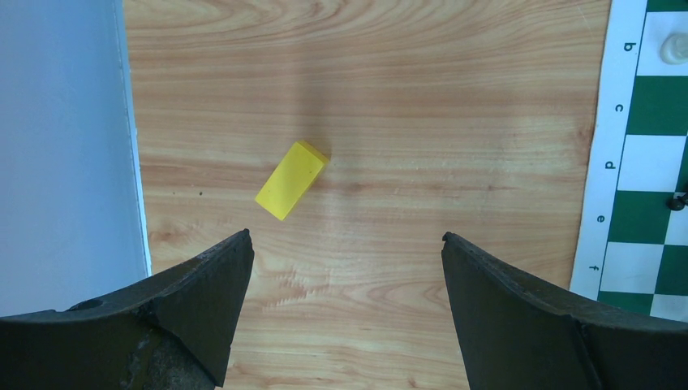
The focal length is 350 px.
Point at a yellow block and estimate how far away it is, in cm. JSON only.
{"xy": [299, 168], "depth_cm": 22.8}
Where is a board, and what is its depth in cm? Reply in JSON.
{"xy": [631, 252], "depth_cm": 24.3}
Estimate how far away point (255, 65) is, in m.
0.243
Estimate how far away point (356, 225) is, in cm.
25.9
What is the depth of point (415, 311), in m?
0.268
